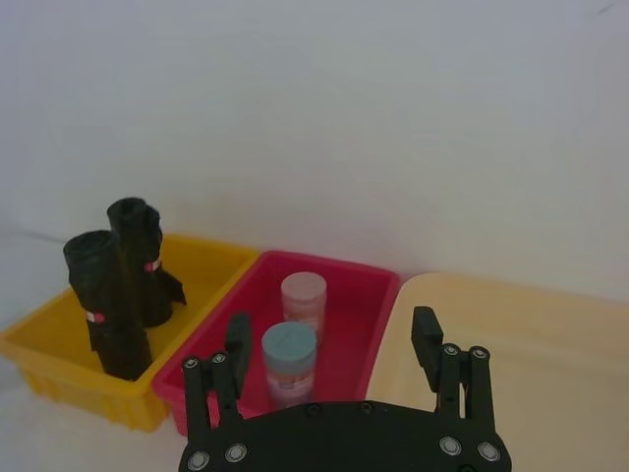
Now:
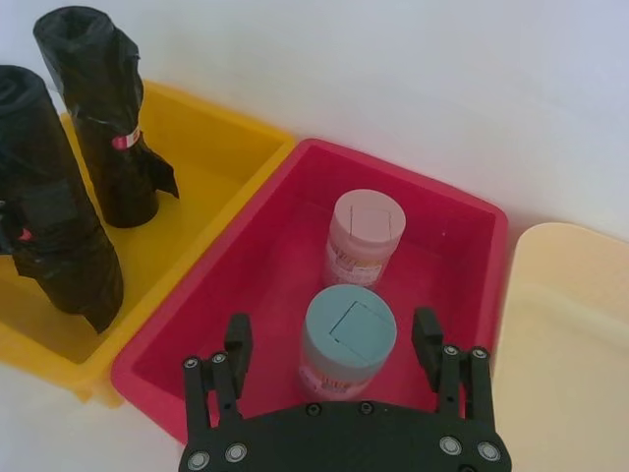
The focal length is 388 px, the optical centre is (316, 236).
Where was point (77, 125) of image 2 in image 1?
[126, 259]
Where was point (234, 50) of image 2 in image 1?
[215, 206]
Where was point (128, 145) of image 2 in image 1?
[153, 268]
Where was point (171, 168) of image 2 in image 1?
[180, 283]
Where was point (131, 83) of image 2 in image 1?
[155, 231]
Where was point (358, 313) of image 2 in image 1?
[293, 334]
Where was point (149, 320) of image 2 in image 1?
[172, 357]
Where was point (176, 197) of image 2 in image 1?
[184, 304]
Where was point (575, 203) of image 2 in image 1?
[437, 259]
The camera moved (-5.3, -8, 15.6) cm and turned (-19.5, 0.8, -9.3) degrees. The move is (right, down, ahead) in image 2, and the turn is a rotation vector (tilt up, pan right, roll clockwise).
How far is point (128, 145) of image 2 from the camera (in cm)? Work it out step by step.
Same point in image 1: (153, 268)
Lens distortion: small
Corrected for the turn = (153, 268) rotated by (19.5, -0.8, 9.3) degrees = (147, 105)
Shift in y = 105 − 145 = -40 px
Pixels from centre = 105 − 236 = -131 px
Depth = (focal length × move down − pixels from centre × move ahead) / shift = (388 × (-8) − (-131) × 15.6) / (-40) = (-3104 − (-2043.6)) / (-40) = -1060.4 / (-40) = 26.5 cm
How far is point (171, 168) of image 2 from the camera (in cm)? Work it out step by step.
Same point in image 1: (180, 283)
Lens distortion: small
Corrected for the turn = (180, 283) rotated by (19.5, -0.8, 9.3) degrees = (175, 126)
Shift in y = 126 − 168 = -42 px
Pixels from centre = 126 − 236 = -110 px
Depth = (focal length × move down − pixels from centre × move ahead) / shift = (388 × (-8) − (-110) × 15.6) / (-42) = (-3104 − (-1716)) / (-42) = -1388 / (-42) = 33.0 cm
